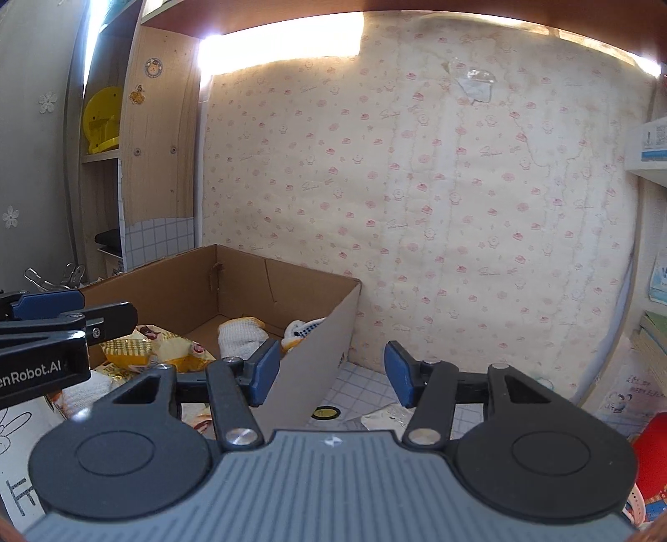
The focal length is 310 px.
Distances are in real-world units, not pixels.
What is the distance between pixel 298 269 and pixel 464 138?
246 mm

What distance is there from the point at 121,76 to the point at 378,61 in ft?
1.638

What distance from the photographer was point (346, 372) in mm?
389

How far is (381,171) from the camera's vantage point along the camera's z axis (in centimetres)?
31.4

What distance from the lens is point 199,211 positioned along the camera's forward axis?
45.5 cm

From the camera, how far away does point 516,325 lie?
0.293m

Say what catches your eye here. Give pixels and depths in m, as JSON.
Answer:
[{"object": "cardboard box", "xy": [317, 346], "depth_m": 0.271}]

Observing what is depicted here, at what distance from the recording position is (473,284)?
1.006 ft

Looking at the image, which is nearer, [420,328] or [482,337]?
[482,337]

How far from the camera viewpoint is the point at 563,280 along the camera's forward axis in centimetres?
25.5

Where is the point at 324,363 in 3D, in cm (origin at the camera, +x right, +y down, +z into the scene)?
(-1.0, 9.4, 31.1)

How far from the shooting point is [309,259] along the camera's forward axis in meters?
0.393

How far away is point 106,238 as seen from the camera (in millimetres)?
448

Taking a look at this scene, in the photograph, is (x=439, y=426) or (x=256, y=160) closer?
(x=439, y=426)

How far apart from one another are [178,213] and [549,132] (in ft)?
1.627

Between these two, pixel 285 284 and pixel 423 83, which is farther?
pixel 285 284

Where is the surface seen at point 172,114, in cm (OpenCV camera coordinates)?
(-23.6, -22.8, 36.7)

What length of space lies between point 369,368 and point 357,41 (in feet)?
1.328
